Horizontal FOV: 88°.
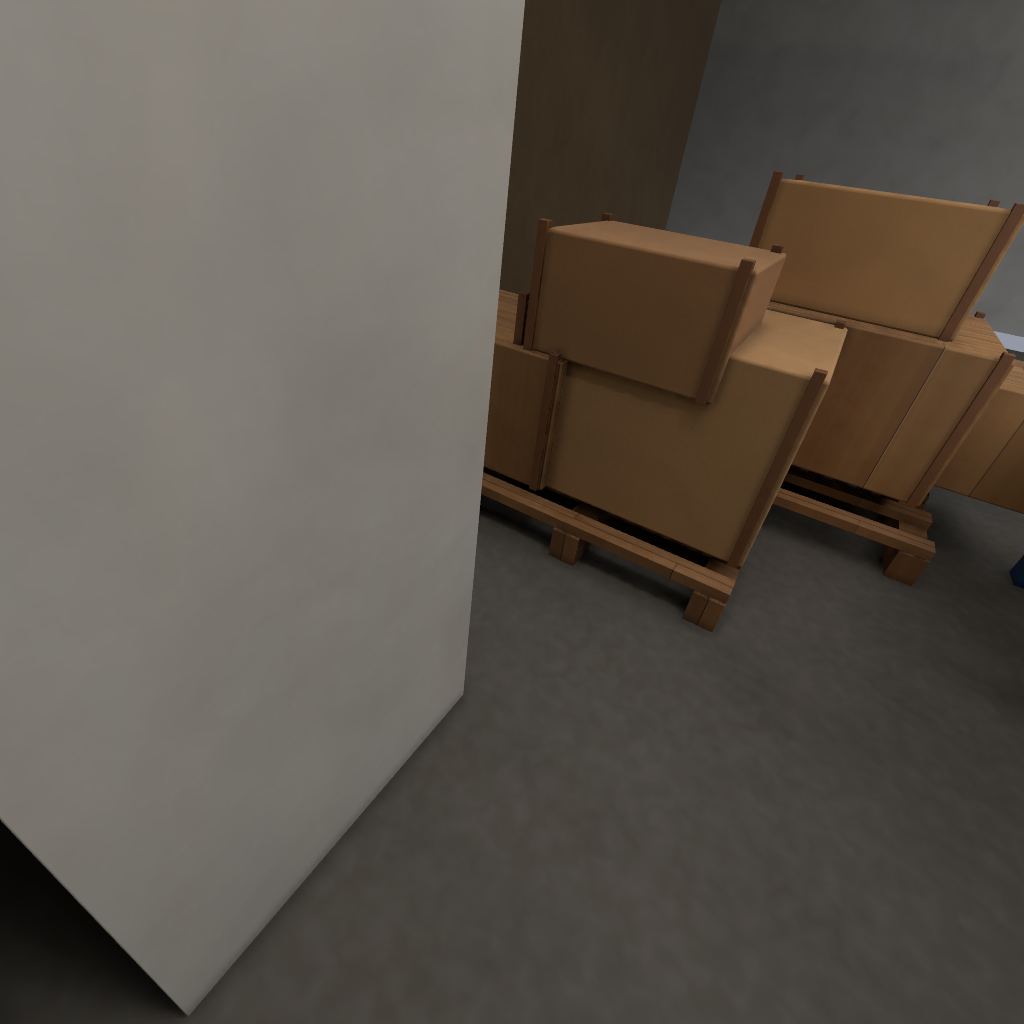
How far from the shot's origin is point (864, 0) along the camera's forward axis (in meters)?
5.426

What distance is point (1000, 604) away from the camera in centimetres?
195.5

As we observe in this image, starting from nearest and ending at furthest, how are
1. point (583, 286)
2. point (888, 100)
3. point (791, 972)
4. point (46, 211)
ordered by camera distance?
point (46, 211) → point (791, 972) → point (583, 286) → point (888, 100)

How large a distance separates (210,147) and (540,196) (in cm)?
462.2

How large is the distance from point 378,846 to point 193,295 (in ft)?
3.548

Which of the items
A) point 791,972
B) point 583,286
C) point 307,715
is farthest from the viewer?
point 583,286

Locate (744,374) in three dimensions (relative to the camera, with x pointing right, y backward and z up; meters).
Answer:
(0.620, -1.407, 0.366)

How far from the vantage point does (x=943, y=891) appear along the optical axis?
1130 mm

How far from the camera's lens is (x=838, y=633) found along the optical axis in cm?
173.8

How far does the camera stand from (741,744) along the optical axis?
1.365m

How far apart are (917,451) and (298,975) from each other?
2283 millimetres

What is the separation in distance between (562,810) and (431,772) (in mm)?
308

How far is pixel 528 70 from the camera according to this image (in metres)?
3.650

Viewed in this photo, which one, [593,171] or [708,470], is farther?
[593,171]

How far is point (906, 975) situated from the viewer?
100.3cm

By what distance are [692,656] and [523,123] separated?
396.9 centimetres

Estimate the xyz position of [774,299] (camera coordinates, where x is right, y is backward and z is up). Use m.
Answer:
(0.981, -1.972, 0.794)

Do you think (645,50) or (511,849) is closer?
(511,849)

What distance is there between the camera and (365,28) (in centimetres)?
47.0

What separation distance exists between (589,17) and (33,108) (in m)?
5.162

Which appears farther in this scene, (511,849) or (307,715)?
(511,849)

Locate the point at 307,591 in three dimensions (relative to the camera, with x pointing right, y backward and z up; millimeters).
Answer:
(-271, -699, -105)

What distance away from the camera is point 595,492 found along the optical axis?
1831 millimetres
